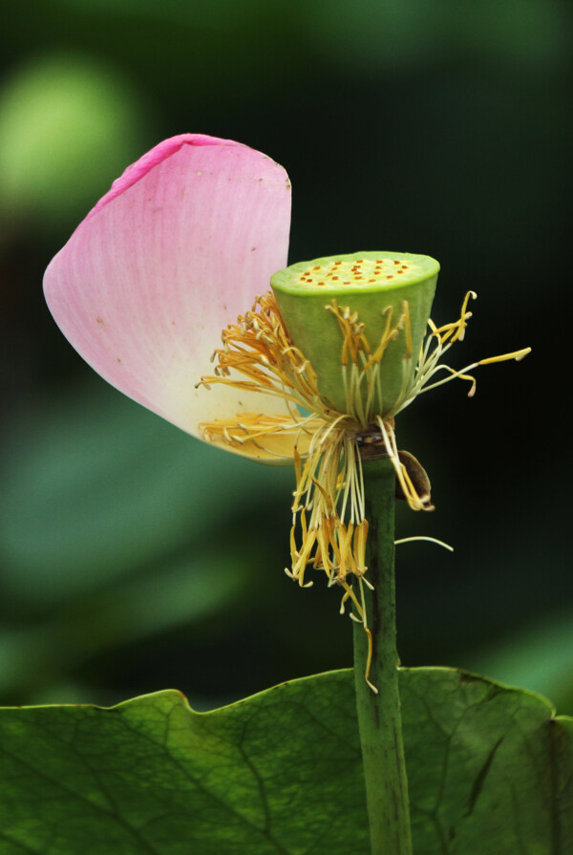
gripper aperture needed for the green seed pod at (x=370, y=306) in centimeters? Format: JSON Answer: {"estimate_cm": 3.3}
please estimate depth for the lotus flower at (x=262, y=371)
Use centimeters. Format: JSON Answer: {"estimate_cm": 37.0}
